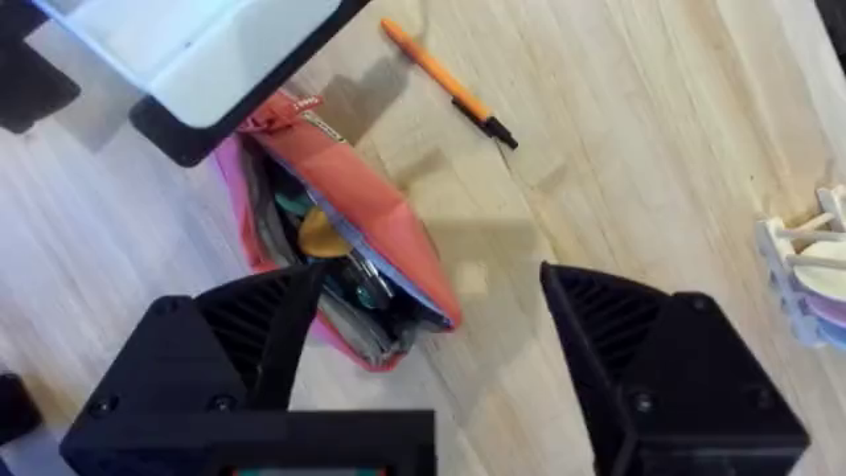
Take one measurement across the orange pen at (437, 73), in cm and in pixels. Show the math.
Actual span ≈ 14.5 cm
Edges: (381, 22), (516, 147)
Span in pixels = √((516 - 381)² + (147 - 22)²) = 184 px
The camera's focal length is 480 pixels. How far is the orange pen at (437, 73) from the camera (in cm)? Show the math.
Distance from the camera = focal length × actual span / span in pixels = 480 × 14.5 / 184 = 37.8 cm
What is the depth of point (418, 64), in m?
0.385
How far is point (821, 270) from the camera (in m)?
0.391
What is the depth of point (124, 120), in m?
0.361
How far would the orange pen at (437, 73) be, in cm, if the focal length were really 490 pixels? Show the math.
Distance from the camera = focal length × actual span / span in pixels = 490 × 14.5 / 184 = 38.6 cm
